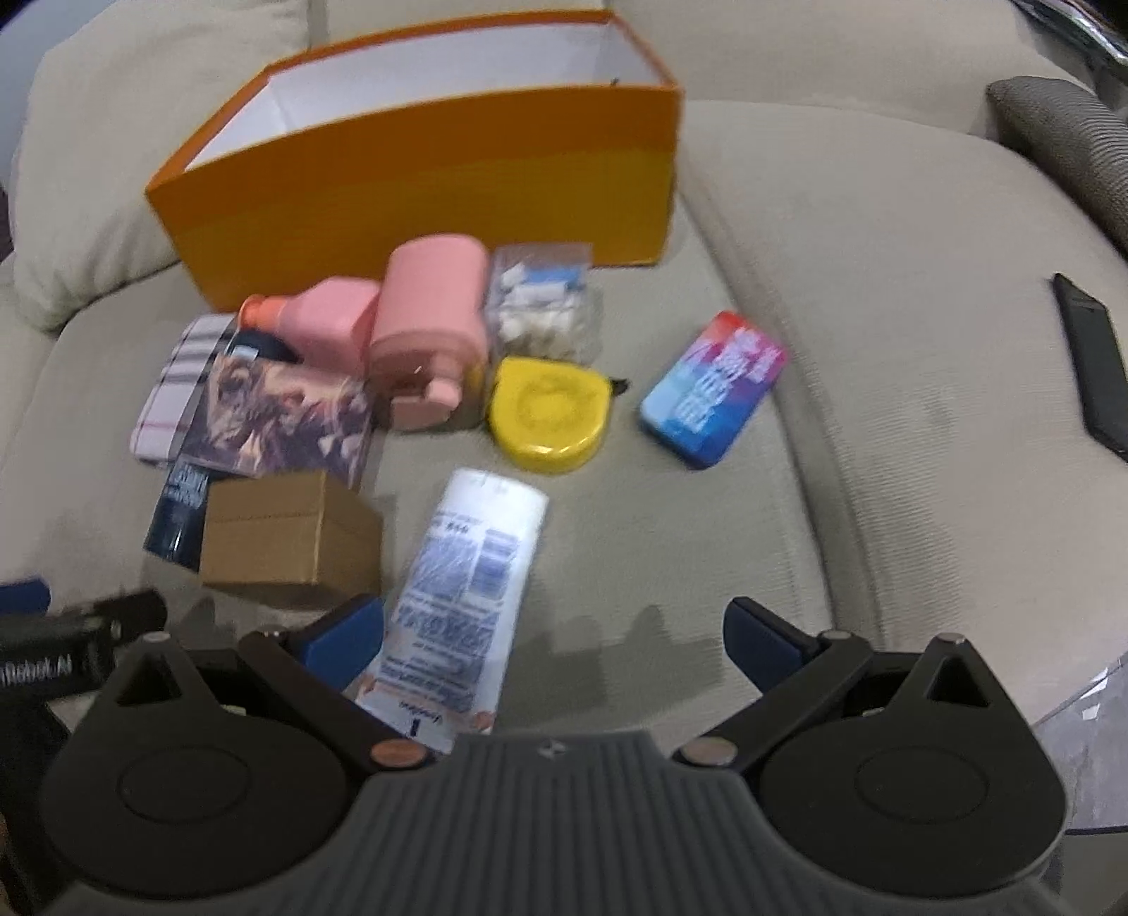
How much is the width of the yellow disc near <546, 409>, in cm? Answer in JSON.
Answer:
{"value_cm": 5.1}
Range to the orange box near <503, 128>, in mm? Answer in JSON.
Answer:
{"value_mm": 206}
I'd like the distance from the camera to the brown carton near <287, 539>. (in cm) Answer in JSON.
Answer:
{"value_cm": 16.6}
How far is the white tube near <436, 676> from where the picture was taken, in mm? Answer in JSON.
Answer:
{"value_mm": 186}
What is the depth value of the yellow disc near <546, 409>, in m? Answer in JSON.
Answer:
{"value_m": 0.228}
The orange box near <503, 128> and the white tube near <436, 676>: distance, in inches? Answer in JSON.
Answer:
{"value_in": 9.4}
